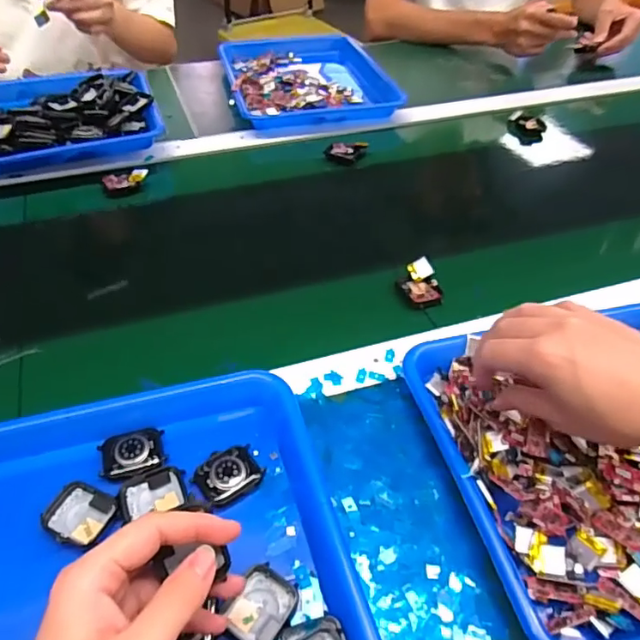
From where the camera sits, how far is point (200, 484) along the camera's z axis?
372 millimetres

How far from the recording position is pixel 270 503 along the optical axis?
373 millimetres

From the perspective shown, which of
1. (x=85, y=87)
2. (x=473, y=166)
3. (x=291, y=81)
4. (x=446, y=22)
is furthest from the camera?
(x=473, y=166)

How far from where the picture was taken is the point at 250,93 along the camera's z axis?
79.6cm

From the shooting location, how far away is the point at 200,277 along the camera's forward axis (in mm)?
1143

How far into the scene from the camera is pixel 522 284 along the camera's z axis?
4.688 feet

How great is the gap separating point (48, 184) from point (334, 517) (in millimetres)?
559

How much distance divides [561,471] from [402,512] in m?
0.115

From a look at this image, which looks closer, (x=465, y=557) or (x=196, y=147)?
(x=465, y=557)

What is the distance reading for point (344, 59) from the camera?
0.971 meters

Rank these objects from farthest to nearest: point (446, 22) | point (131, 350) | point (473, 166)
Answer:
point (473, 166)
point (446, 22)
point (131, 350)

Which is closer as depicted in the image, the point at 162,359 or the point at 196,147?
the point at 162,359

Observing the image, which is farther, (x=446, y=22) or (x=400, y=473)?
(x=446, y=22)

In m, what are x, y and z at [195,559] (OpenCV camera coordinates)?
(-0.061, 0.117, 0.254)

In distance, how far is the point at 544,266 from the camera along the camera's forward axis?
1389mm

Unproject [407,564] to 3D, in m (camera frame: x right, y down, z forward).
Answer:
(0.058, 0.162, 0.351)

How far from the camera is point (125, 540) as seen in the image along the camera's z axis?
0.248 metres

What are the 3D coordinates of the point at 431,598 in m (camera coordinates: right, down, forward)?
(0.071, 0.176, 0.336)

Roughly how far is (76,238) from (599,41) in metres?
1.019

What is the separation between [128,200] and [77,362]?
0.678ft

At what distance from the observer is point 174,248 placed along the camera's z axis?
1103 mm

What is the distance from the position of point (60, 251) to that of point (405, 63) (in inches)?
31.00

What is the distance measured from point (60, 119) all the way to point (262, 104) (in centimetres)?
28.1
